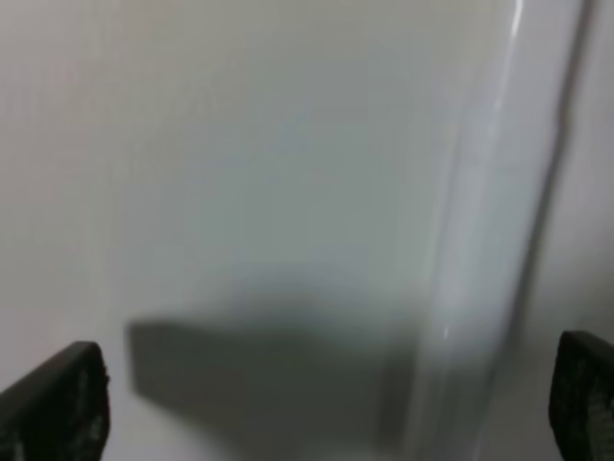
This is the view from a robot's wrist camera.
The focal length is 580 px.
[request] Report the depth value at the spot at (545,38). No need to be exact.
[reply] 11 cm
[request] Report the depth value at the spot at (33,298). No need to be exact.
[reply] 13 cm
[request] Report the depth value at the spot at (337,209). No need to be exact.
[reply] 12 cm
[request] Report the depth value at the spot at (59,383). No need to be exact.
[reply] 11 cm
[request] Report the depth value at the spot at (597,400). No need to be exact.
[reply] 11 cm
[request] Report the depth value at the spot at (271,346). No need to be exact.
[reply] 14 cm
